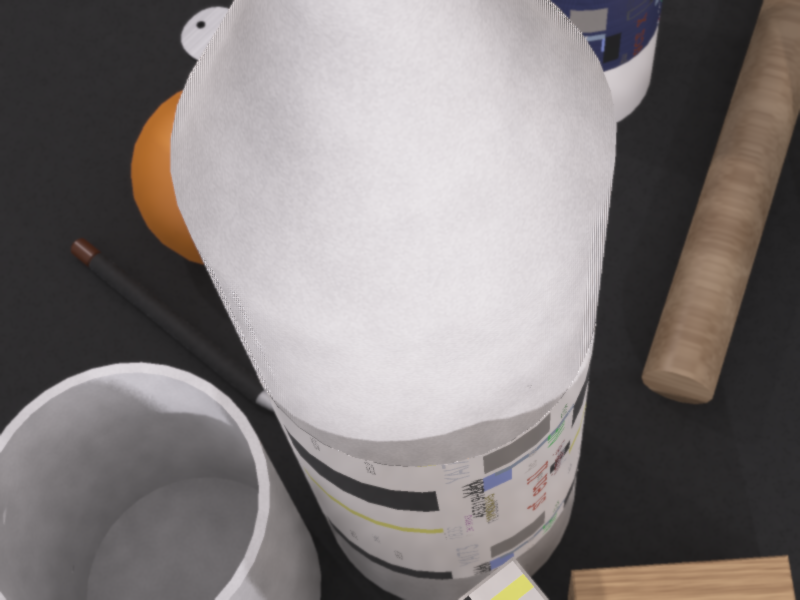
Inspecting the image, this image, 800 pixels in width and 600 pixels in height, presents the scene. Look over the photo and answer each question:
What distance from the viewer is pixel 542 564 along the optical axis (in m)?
0.464

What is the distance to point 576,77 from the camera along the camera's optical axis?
253 mm

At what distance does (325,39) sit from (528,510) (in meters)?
0.204

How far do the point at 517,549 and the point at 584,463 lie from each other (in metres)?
0.070

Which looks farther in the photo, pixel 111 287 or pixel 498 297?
pixel 111 287

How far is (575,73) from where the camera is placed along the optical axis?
0.831ft

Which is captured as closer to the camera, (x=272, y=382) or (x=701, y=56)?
(x=272, y=382)

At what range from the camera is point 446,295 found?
0.246 meters

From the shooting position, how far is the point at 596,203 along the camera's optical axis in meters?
0.258

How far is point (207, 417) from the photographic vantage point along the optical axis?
0.416 metres

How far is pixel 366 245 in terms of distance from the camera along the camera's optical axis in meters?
0.239

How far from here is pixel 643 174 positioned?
524 millimetres

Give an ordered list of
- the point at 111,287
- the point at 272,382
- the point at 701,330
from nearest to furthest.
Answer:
the point at 272,382, the point at 701,330, the point at 111,287

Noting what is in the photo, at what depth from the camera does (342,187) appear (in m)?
0.232

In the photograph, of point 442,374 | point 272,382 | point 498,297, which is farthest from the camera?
point 272,382

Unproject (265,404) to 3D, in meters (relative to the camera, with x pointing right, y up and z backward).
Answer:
(-0.048, -0.038, -0.492)

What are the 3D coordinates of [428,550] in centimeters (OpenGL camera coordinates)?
(0.8, -7.2, -39.3)

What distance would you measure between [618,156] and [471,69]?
31.3cm

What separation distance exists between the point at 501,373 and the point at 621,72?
25.1cm

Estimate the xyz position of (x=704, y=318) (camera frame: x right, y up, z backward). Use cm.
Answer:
(10.5, -0.6, -47.0)

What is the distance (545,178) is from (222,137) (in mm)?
58

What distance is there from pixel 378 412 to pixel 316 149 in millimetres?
78
